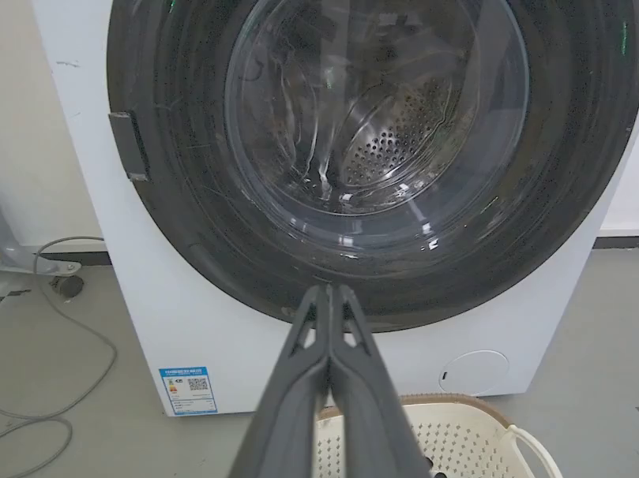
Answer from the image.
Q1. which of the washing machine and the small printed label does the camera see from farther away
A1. the small printed label

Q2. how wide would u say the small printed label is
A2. 71 mm

